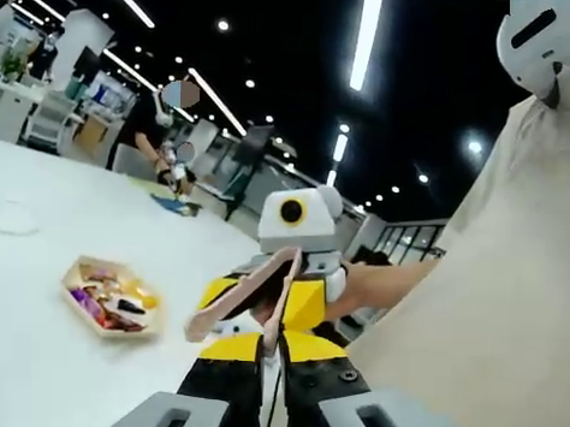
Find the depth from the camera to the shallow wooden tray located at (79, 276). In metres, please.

0.35 m

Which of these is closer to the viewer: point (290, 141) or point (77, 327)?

point (77, 327)

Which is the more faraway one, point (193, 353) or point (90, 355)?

point (193, 353)

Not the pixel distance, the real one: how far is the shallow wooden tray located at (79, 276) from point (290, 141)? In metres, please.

5.49 m

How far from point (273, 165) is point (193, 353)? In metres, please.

5.44 m

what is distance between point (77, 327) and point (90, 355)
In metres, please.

0.05 m

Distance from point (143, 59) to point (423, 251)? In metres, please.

7.15 m

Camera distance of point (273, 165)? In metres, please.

5.67 m

